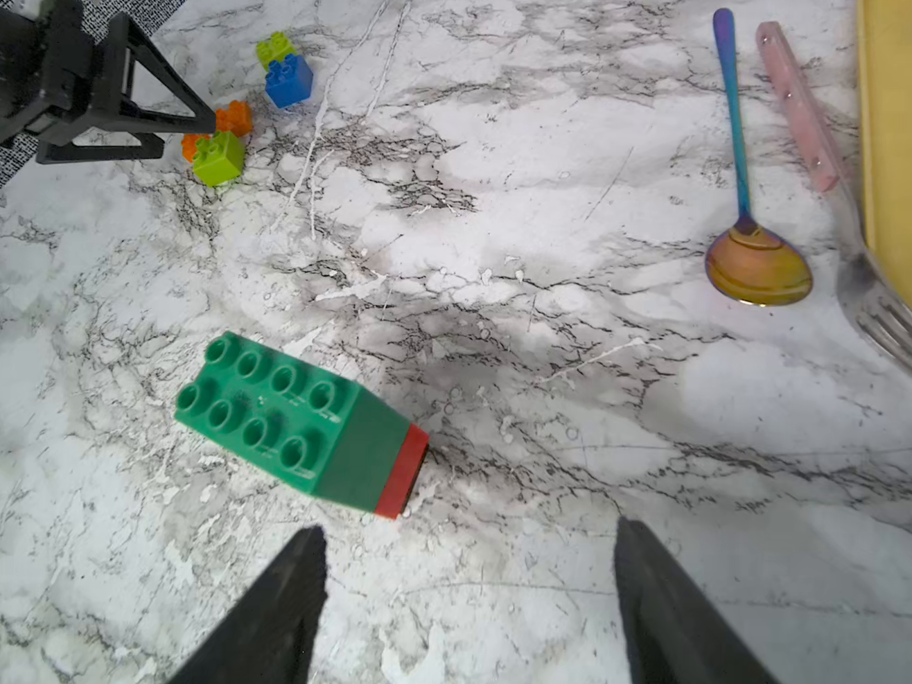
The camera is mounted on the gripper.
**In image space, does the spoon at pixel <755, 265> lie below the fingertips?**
No.

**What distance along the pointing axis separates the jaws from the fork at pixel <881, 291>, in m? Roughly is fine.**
Roughly 0.10m.

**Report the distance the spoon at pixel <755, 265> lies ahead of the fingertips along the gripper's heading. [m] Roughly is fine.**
Around 0.13m forward.

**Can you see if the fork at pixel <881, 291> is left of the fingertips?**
no

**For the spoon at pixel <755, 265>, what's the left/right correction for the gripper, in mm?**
Should be 125mm right.

